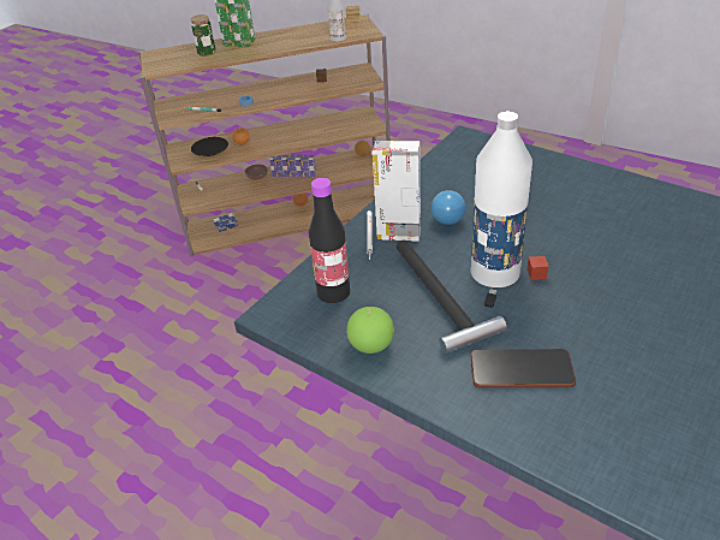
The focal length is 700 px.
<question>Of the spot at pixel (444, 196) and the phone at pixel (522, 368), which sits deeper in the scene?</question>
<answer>spot at pixel (444, 196)</answer>
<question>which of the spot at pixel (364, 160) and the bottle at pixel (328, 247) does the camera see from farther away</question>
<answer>spot at pixel (364, 160)</answer>
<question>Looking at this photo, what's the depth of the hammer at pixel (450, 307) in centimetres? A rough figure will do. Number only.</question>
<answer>117</answer>
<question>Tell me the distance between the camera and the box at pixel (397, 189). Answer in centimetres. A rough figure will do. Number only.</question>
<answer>128</answer>
